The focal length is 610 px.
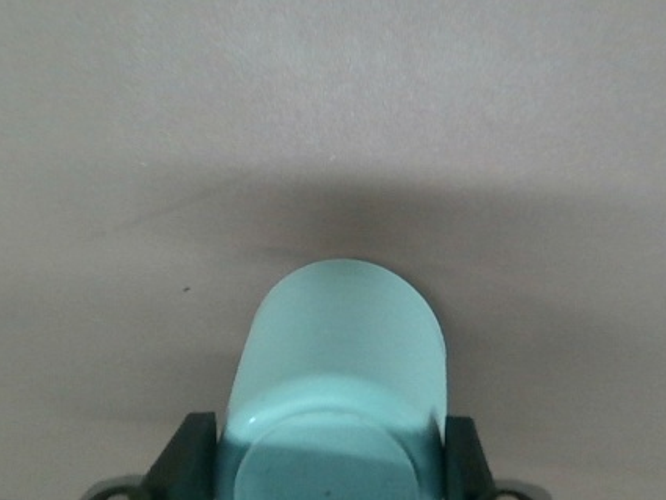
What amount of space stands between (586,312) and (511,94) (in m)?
0.092

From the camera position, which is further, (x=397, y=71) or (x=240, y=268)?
(x=240, y=268)

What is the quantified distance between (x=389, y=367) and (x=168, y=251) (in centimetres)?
12.5

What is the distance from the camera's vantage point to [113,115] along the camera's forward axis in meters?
0.237

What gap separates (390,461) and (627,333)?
0.145 metres

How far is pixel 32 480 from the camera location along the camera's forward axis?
0.272 meters

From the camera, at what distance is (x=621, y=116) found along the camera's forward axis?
0.728 ft

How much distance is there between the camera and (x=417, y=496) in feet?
0.468

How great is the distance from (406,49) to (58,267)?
0.163 meters

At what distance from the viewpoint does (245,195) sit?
9.43 inches

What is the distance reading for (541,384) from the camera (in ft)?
0.807

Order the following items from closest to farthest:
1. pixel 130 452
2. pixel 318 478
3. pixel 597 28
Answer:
pixel 318 478 → pixel 597 28 → pixel 130 452

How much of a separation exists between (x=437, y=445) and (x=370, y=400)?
22 millimetres

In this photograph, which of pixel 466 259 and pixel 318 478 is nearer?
pixel 318 478

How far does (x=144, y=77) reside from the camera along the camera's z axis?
23.3 cm

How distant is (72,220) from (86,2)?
8.4 cm

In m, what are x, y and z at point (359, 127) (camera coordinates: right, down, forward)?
(0.010, -0.047, 0.231)

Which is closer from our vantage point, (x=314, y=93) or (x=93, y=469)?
(x=314, y=93)

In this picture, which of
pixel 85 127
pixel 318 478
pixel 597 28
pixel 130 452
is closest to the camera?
pixel 318 478

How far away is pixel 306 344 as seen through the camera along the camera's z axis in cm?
16.5

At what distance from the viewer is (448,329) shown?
0.244 m

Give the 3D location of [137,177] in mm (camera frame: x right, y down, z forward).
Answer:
(-76, -28, 242)

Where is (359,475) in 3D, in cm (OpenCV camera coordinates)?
(0.6, 5.2, 14.3)
